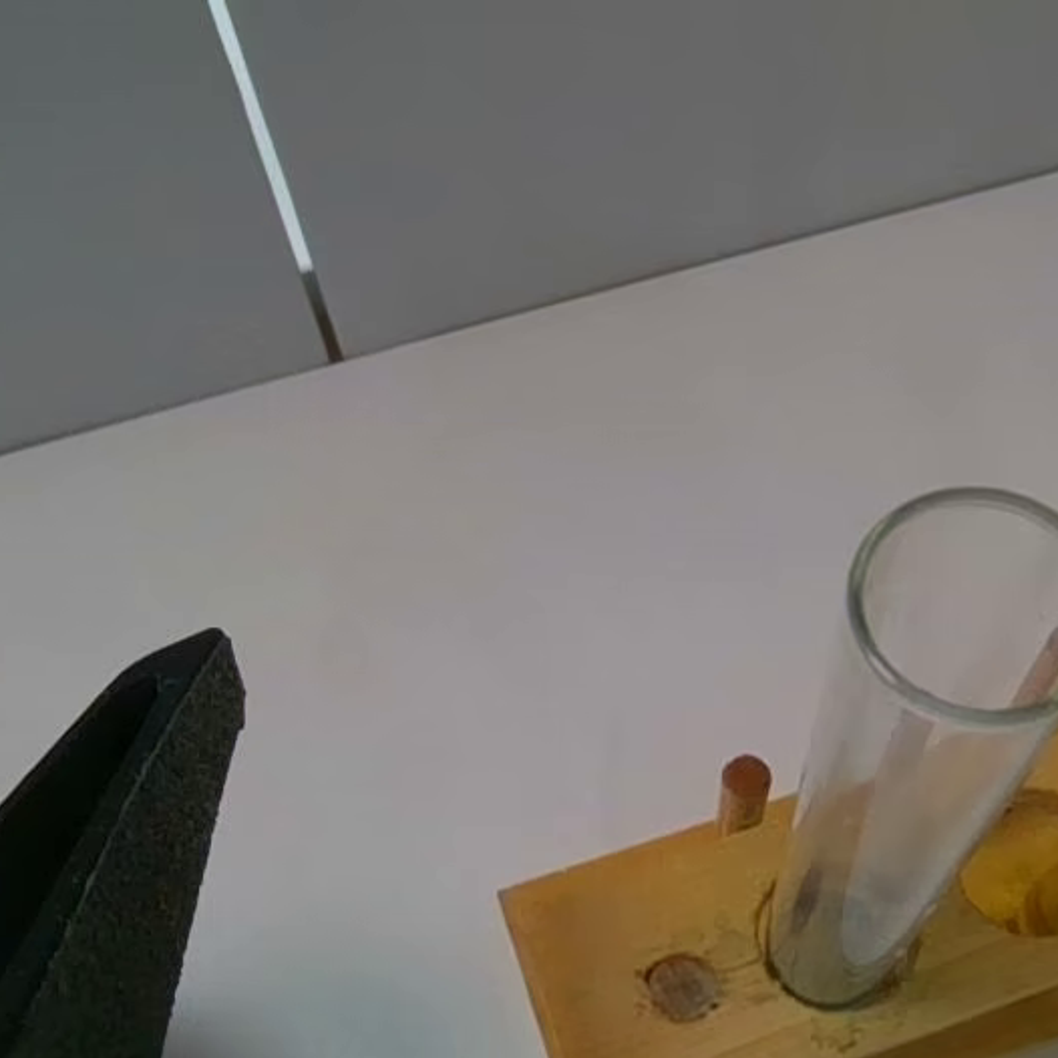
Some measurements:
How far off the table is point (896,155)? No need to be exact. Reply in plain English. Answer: Measured up from the table, point (896,155) is at 0.02 metres.
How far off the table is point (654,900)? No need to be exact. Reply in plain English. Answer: Relative to the table, the height of point (654,900) is 0.09 metres.
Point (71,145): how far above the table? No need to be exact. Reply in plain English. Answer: Point (71,145) is 0.08 metres above the table.
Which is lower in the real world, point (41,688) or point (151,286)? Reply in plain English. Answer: Of point (41,688) and point (151,286), point (41,688) is lower.
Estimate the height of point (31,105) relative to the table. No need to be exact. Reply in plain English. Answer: Measured up from the table, point (31,105) is at 0.09 metres.
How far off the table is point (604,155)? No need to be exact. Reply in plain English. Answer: Relative to the table, the height of point (604,155) is 0.04 metres.
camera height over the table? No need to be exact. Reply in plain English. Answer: The camera is 0.27 metres above the table.
